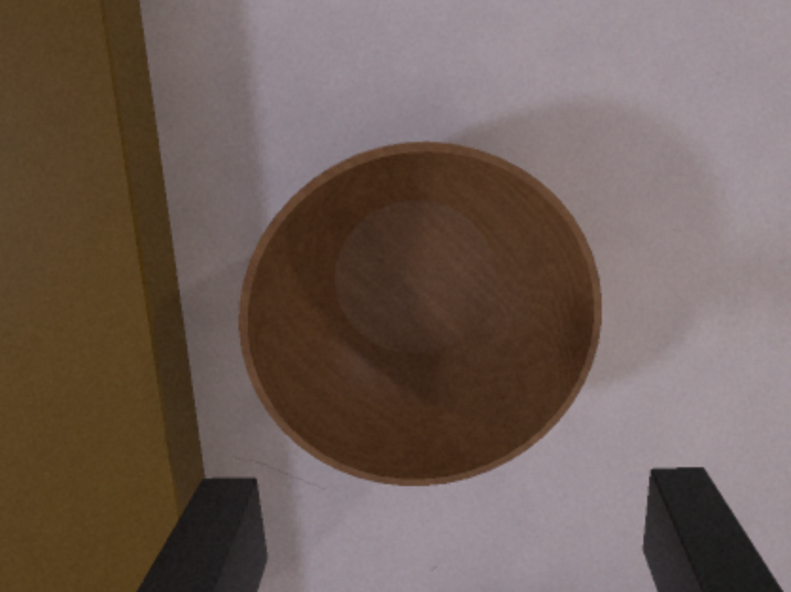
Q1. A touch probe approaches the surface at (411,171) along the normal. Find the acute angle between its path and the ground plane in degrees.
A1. 34 degrees.

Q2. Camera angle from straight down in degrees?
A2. 19 degrees.

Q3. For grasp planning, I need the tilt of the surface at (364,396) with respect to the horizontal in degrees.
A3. 57 degrees.

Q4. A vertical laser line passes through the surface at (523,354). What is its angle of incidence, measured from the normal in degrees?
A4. 59 degrees.

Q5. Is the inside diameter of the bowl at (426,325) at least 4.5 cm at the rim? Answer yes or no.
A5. Yes.

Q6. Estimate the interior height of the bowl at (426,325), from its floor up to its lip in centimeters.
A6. 4.0 cm.

